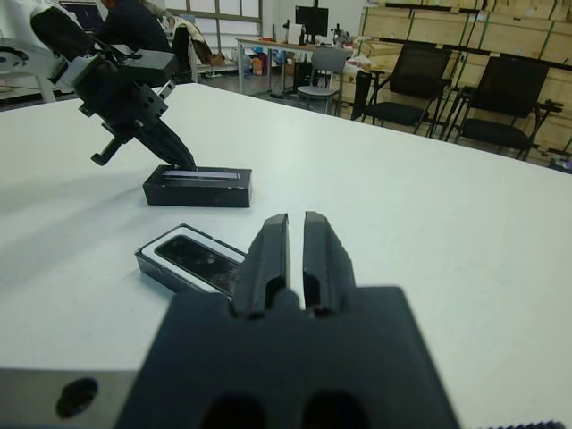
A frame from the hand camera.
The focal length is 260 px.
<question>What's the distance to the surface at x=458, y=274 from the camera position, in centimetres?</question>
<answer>Depth: 24.7cm.</answer>
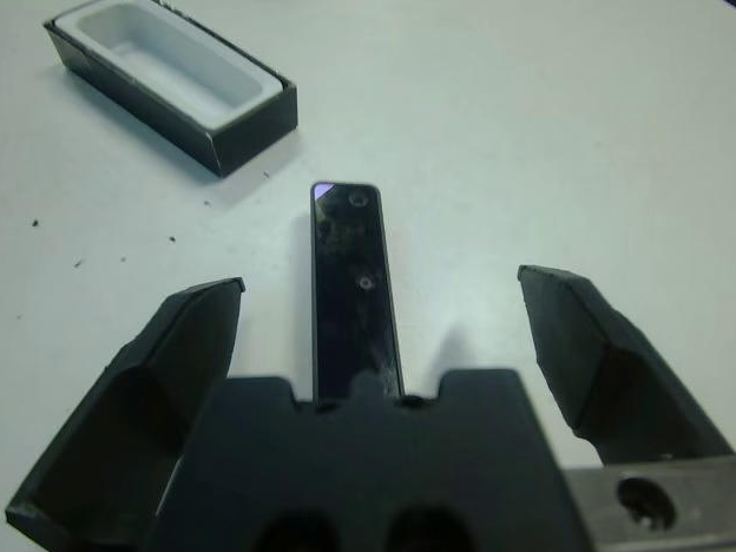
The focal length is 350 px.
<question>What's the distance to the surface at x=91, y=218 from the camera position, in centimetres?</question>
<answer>Depth: 13.5cm.</answer>
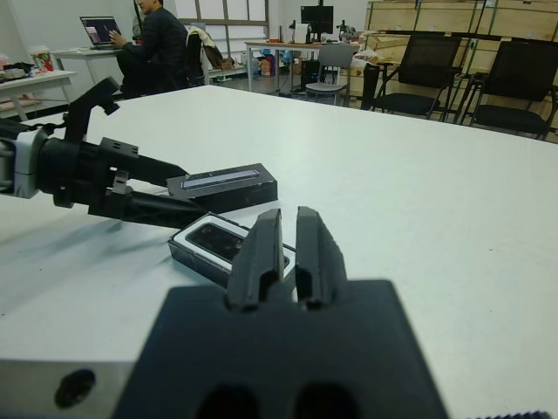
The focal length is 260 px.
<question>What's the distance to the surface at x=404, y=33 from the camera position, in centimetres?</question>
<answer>Depth: 261.5cm.</answer>
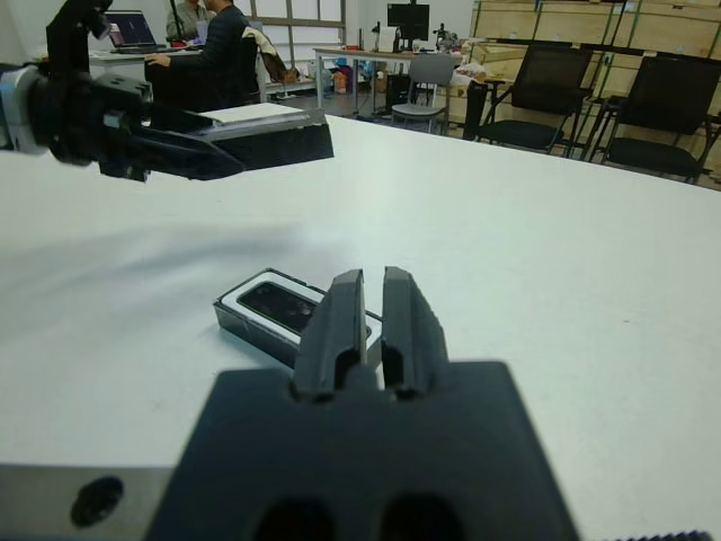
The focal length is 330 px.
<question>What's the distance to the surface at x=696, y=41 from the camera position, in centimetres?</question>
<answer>Depth: 180.2cm.</answer>
